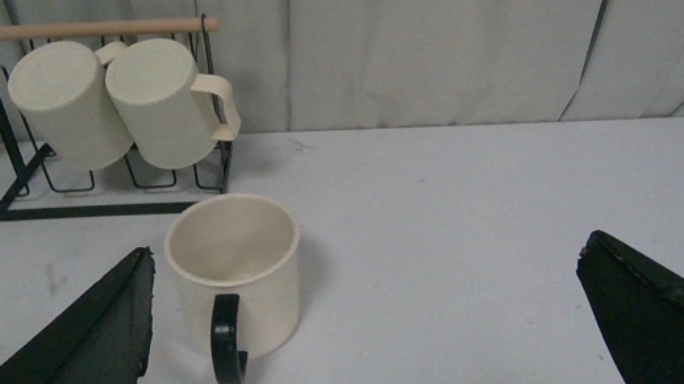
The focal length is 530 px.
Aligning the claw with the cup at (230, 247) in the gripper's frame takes 2.7 inches left and 9.0 inches down.
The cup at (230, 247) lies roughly 13.6 inches from the fingertips.
